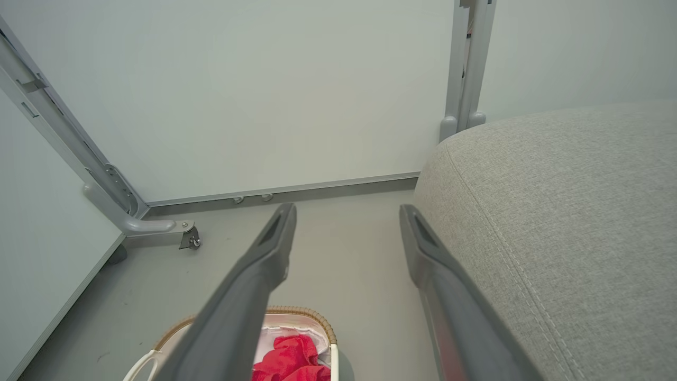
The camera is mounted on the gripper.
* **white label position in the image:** not visible
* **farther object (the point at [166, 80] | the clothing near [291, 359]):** the point at [166, 80]
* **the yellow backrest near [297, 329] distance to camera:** not in the image
